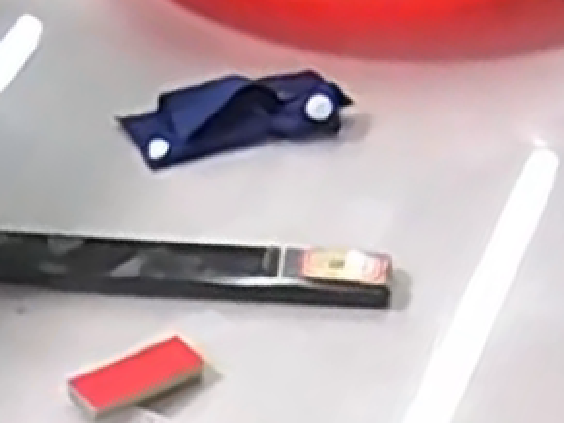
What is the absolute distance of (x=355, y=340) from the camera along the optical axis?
0.39 metres

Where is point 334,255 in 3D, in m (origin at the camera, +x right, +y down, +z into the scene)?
(0.015, 0.012, 0.395)

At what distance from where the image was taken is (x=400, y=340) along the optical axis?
388 millimetres

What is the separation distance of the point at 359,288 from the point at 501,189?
0.195 ft

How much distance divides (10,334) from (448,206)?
133 mm

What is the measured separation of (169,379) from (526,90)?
15.7cm

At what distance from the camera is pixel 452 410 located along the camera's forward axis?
0.37 metres

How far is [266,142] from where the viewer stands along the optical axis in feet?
1.42

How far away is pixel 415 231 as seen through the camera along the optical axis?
1.345ft

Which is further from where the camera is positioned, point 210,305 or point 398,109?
point 398,109

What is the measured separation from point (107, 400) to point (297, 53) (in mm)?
151

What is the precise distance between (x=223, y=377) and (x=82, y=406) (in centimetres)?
4.0

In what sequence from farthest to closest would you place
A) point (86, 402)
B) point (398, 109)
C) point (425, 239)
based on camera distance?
1. point (398, 109)
2. point (425, 239)
3. point (86, 402)

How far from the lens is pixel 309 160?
1.414 feet

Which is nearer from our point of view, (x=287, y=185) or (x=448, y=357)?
(x=448, y=357)

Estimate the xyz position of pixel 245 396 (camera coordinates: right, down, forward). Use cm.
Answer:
(-1.0, 5.0, 37.7)

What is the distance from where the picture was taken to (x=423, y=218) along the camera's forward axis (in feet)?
1.36

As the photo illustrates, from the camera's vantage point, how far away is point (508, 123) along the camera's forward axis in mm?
441

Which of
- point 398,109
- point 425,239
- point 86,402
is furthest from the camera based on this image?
point 398,109

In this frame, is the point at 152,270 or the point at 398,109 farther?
the point at 398,109

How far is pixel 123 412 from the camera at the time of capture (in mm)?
366

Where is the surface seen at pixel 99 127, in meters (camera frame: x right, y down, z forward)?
(-0.058, -0.027, 0.446)
